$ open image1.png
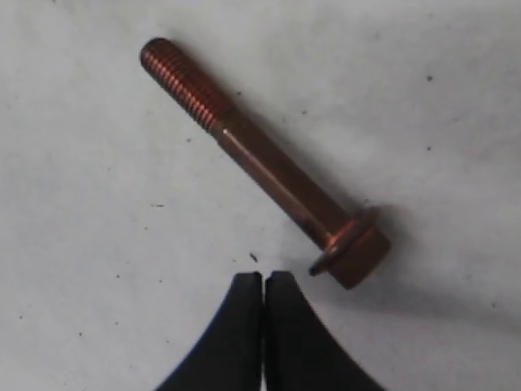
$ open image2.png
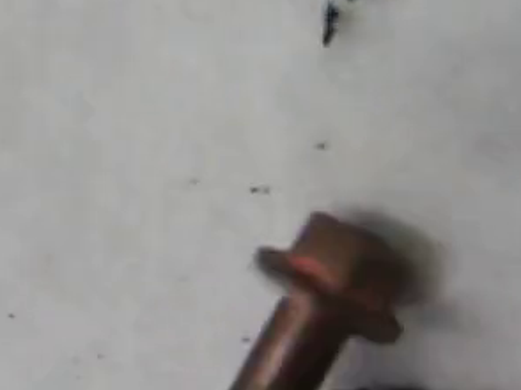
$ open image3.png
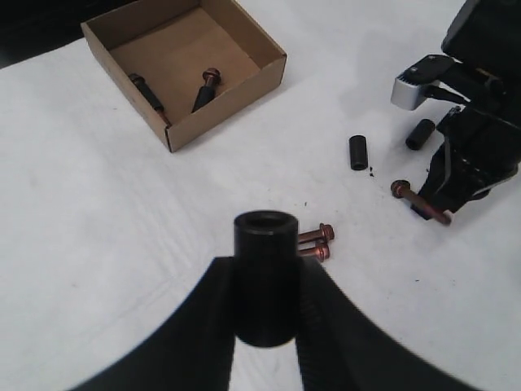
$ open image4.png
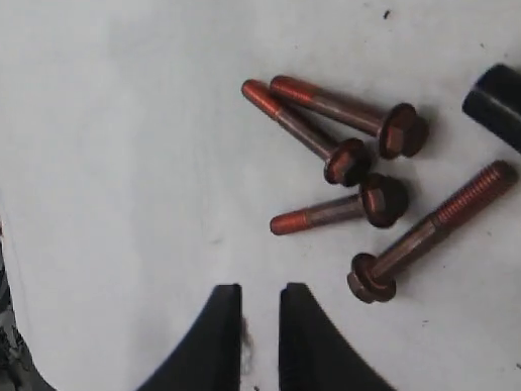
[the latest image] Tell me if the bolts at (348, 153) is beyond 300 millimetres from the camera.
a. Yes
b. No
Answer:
b.
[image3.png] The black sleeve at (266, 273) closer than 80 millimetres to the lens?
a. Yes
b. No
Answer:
b.
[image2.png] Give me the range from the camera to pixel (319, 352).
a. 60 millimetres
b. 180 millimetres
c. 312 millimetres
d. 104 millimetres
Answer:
d.
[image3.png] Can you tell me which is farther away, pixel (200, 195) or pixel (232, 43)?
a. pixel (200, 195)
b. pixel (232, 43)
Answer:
b.
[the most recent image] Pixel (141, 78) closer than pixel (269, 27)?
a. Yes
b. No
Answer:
b.
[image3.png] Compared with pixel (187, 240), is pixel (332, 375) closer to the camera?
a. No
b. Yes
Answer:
b.
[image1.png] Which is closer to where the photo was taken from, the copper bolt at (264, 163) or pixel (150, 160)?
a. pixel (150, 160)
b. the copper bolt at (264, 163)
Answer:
b.
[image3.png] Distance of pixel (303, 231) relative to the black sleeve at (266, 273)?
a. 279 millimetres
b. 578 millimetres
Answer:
a.
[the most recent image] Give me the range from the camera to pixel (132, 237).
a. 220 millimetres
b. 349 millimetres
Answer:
b.
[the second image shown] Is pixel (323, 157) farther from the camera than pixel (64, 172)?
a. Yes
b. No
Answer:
b.
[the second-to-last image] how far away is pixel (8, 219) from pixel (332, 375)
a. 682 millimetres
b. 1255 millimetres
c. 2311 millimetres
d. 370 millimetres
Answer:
d.
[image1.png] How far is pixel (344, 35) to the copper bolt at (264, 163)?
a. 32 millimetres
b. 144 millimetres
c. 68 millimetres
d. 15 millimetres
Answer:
a.
